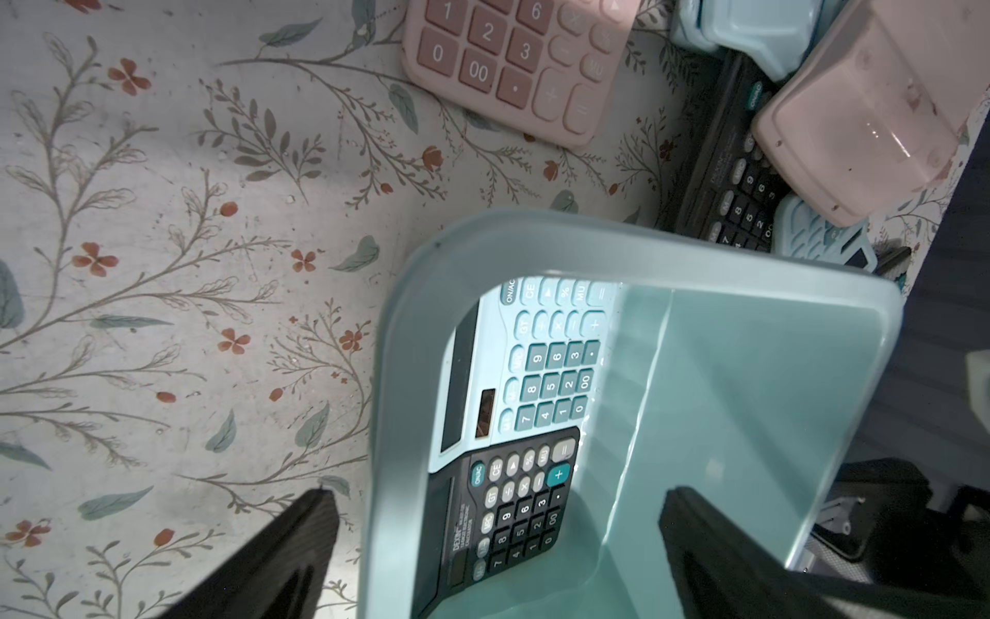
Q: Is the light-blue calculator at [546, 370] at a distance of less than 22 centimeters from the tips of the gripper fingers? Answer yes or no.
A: Yes.
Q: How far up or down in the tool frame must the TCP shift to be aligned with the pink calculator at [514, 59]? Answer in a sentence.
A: For the arm to point straight at the pink calculator at [514, 59], its up/down shift in the gripper's own frame is 11.5 centimeters up.
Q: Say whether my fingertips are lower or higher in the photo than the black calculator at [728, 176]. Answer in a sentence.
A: The fingertips are lower in the photo.
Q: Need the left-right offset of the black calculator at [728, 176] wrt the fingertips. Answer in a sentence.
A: I need to move sideways to line up with the black calculator at [728, 176], and the move is 16.9 centimeters to the right.
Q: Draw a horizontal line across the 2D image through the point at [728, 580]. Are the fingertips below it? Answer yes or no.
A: No.
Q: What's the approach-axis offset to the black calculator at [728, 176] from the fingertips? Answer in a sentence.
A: Looking down the gripper's axis, the fingertips are behind the black calculator at [728, 176] by 20.0 centimeters.
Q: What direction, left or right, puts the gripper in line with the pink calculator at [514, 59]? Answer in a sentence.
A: The pink calculator at [514, 59] is positioned to the gripper's right.
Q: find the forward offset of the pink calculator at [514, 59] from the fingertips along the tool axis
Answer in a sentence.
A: The approach depth from the fingertips to the pink calculator at [514, 59] is about 15.5 centimeters.
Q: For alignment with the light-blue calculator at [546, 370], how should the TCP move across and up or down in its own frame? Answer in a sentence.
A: To line the gripper up with the light-blue calculator at [546, 370] in its own frame, it should move 3.6 centimeters to the right and 5.5 centimeters down.
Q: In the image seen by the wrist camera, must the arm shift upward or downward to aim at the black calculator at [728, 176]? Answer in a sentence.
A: Going by the hand-eye camera, the hand must shift toward the black calculator at [728, 176] up.
